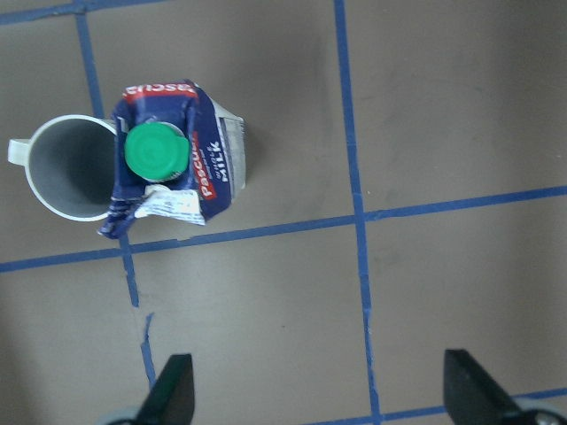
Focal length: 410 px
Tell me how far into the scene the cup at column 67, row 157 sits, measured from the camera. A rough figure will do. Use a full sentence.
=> In camera coordinates, the cup at column 67, row 157 has a depth of 37 cm.
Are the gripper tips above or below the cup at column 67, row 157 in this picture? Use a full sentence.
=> The gripper tips appear below the cup at column 67, row 157 in the picture.
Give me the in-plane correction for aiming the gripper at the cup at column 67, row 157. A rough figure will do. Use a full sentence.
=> Pointing the fingers straight at the cup at column 67, row 157 calls for a shift of 21 cm left and 9 cm up.
